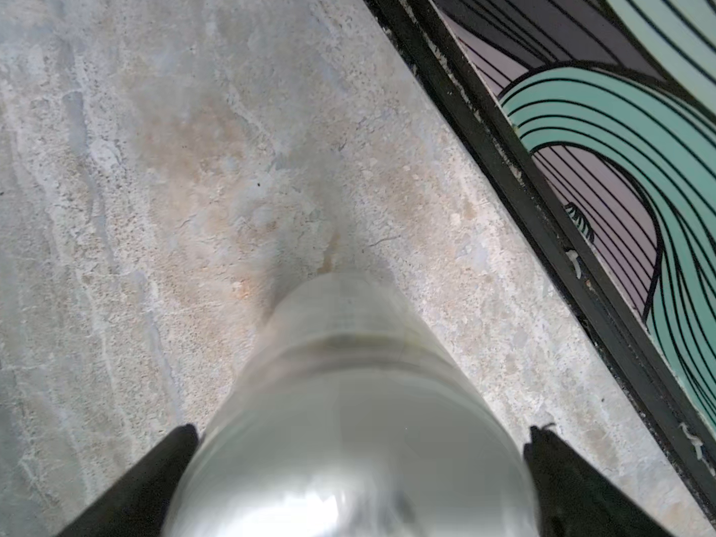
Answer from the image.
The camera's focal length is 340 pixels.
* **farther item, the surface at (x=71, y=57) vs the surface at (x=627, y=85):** The surface at (x=71, y=57).
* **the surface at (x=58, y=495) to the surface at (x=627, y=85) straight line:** 336 millimetres.
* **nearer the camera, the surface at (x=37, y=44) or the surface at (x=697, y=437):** The surface at (x=37, y=44).
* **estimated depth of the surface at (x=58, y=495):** 182 millimetres.
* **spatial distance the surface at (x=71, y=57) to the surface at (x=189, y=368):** 162 millimetres.
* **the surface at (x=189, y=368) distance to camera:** 186 millimetres.
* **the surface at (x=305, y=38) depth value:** 186 millimetres.
